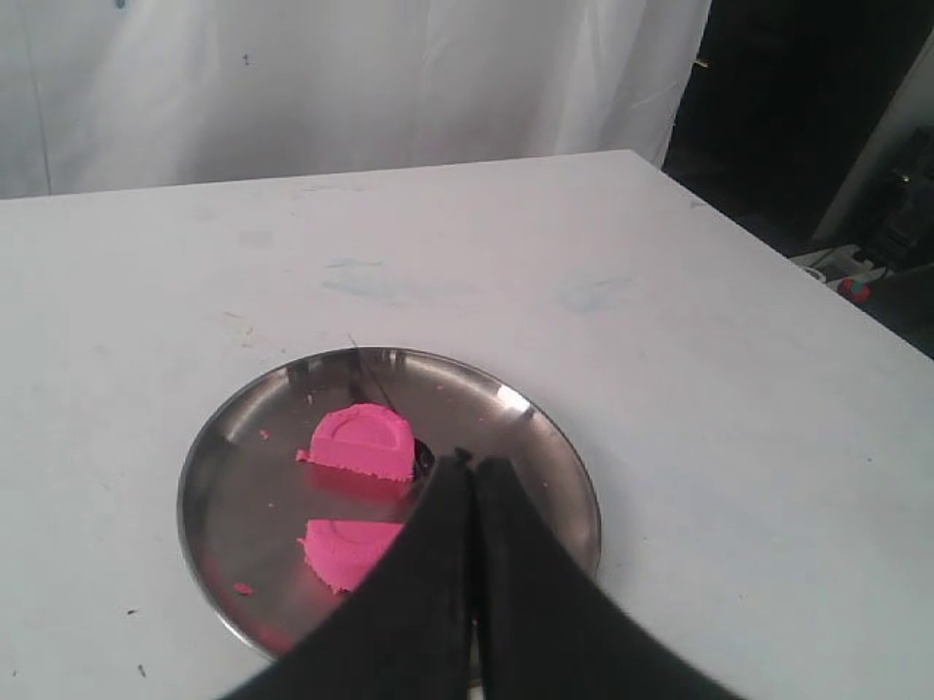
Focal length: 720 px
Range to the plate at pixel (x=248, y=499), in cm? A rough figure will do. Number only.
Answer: 44
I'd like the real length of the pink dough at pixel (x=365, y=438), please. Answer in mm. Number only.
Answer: 63
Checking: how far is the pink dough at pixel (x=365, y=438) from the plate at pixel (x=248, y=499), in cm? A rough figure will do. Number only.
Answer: 8
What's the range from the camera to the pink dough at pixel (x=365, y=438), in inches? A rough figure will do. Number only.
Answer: 18
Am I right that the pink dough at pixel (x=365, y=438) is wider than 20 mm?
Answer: Yep
